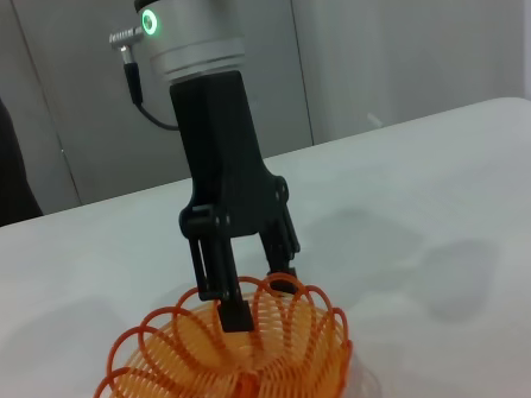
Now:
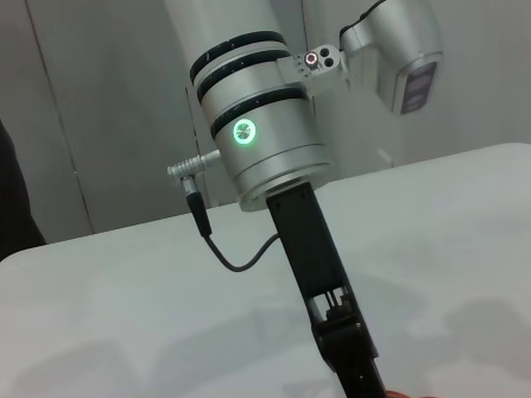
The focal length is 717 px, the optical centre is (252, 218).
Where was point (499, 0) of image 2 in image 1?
out of view
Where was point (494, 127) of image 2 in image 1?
[485, 84]
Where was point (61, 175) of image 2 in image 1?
[47, 152]
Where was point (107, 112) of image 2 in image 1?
[91, 86]
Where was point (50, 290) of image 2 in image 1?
[35, 262]
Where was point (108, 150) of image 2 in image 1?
[95, 125]
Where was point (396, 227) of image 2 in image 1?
[387, 185]
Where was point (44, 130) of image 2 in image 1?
[28, 106]
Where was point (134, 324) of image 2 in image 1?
[122, 293]
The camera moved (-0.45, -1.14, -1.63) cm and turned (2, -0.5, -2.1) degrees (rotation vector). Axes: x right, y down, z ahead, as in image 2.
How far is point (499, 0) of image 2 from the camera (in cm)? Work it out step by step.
Match in image 1: out of view, so can't triangulate
Depth by eye ≈ 97.1 cm
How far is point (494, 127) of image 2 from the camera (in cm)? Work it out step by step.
Match in image 1: (485, 84)
Lens distortion: small
Without the rotation = (485, 84) rotated by (-2, 0.5, 2.1) degrees = (495, 118)
Parallax in y = 118 − 127 = -9 px, too small to triangulate
Depth by eye ≈ 105.7 cm
